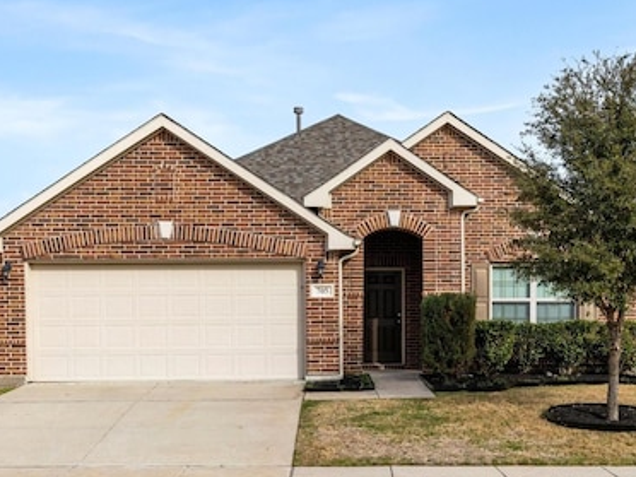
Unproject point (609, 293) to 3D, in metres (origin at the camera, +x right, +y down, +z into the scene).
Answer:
(4.05, 0.76, 12.57)

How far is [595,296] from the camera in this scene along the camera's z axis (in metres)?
12.8

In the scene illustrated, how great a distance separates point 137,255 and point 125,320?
46.7 inches

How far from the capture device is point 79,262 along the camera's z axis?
16590 millimetres

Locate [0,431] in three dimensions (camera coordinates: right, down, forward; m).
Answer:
(-4.36, 2.65, 13.05)

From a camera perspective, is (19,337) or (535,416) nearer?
(535,416)

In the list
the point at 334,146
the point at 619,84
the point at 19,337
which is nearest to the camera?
the point at 619,84

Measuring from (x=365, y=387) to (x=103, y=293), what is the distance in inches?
195

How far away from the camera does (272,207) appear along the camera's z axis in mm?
16681

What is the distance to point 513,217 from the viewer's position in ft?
43.9

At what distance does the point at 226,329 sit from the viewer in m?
16.7

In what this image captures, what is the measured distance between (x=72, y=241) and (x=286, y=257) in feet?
12.4

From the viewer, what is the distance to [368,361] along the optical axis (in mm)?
19879

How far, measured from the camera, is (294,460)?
11.3m

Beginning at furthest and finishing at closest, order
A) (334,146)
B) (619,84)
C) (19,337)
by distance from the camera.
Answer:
(334,146)
(19,337)
(619,84)

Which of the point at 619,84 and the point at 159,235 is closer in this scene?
the point at 619,84

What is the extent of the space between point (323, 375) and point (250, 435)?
4128 millimetres

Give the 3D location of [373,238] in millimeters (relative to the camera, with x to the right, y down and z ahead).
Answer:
(1221, -2, 20067)

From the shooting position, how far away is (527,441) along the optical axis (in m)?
12.0

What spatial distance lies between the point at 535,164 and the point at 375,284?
7357mm

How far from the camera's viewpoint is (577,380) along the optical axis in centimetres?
1693

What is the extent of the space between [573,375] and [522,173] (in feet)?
18.9

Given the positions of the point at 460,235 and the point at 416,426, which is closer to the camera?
the point at 416,426
